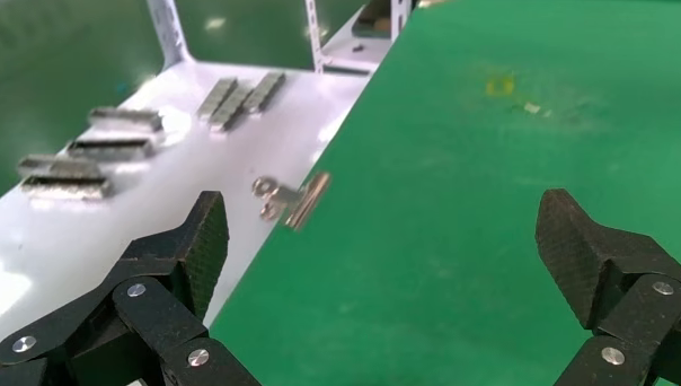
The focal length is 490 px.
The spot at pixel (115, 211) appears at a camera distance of 0.67 m.
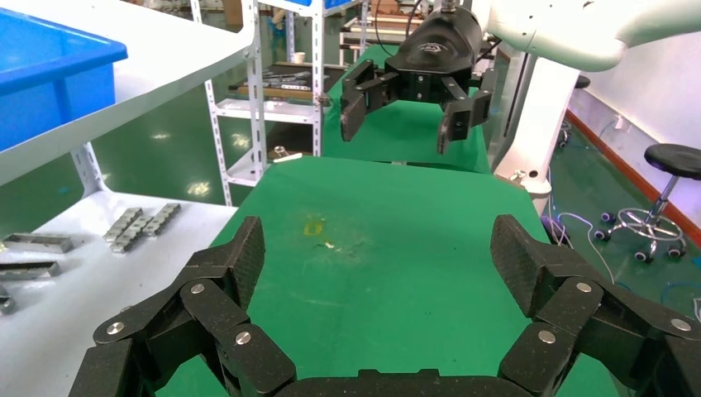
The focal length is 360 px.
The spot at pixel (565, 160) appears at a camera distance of 3.04 m.
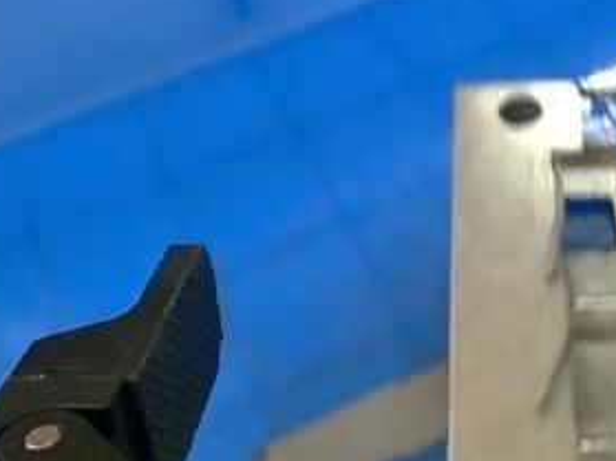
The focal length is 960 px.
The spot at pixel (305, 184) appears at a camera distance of 0.30 m.
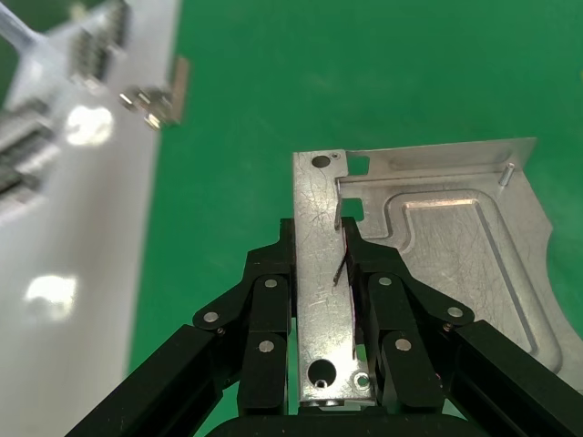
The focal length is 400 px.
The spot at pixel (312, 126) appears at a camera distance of 0.28 m.
